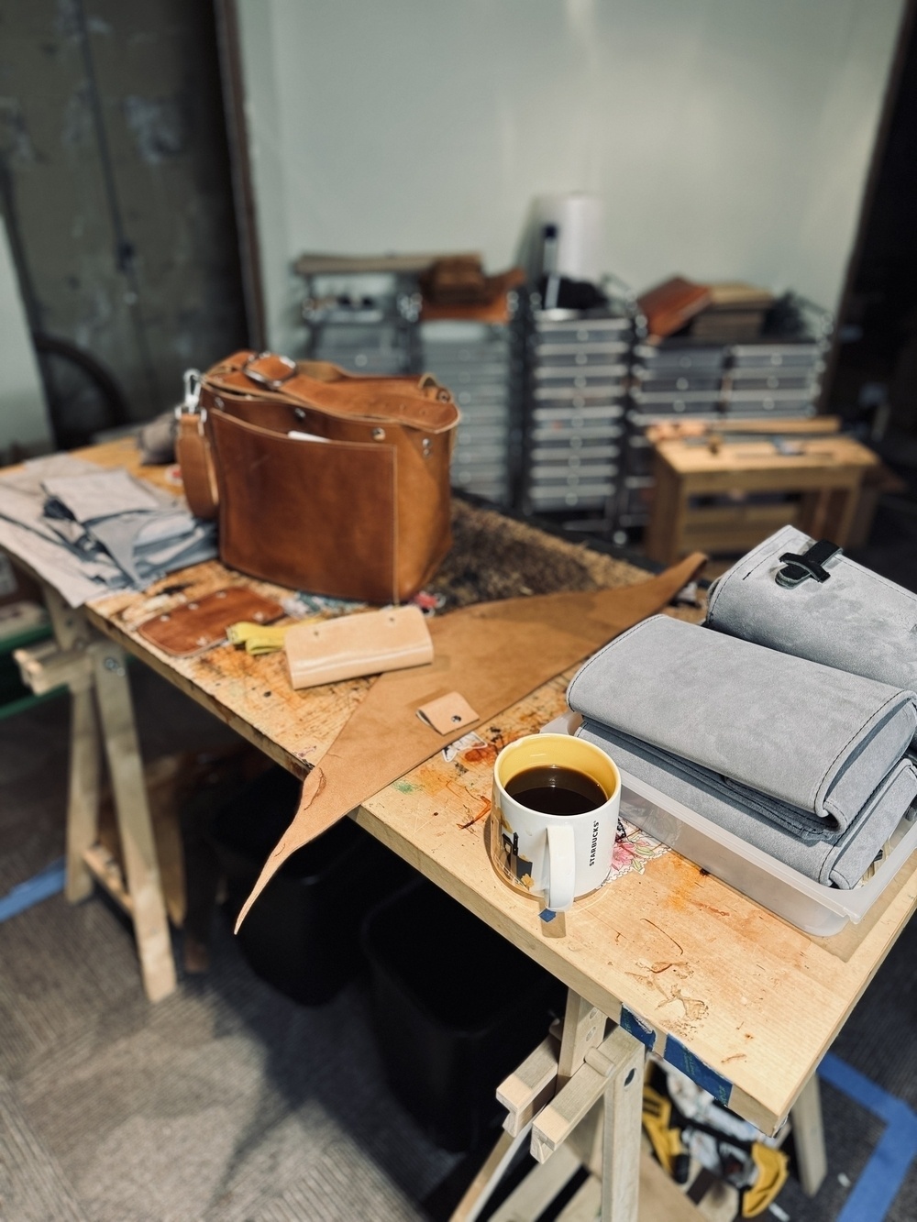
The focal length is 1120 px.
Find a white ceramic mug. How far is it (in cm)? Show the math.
Pixel: (548, 836)
Edges: (553, 734), (554, 910)
Size in the image = sqrt((554 - 553)**2 + (910 - 734)**2) = 176 px
Physical size ~ 12.9 cm
Distance from the camera = focal length * physical size / size in the image = 1120 * 12.9 / 176 = 82.1 cm
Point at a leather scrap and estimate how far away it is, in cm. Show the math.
Pixel: (482, 677)
Edges: (237, 923), (695, 553)
Size in the image = sqrt((695 - 237)**2 + (923 - 553)**2) = 589 px
Physical size ~ 55.9 cm
Distance from the camera = focal length * physical size / size in the image = 1120 * 55.9 / 589 = 106.3 cm
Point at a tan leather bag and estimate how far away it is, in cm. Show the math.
Pixel: (321, 474)
Edges: (182, 411), (450, 533)
Size in the image = sqrt((450 - 182)**2 + (533 - 411)**2) = 294 px
Physical size ~ 30.5 cm
Distance from the camera = focal length * physical size / size in the image = 1120 * 30.5 / 294 = 116.2 cm
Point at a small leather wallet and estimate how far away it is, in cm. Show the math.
Pixel: (358, 645)
Edges: (286, 659), (428, 632)
Size in the image = sqrt((428 - 286)**2 + (659 - 632)**2) = 145 px
Physical size ~ 13.7 cm
Distance from the camera = focal length * physical size / size in the image = 1120 * 13.7 / 145 = 105.8 cm
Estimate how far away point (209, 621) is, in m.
1.15
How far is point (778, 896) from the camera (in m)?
0.82
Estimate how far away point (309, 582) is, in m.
1.20
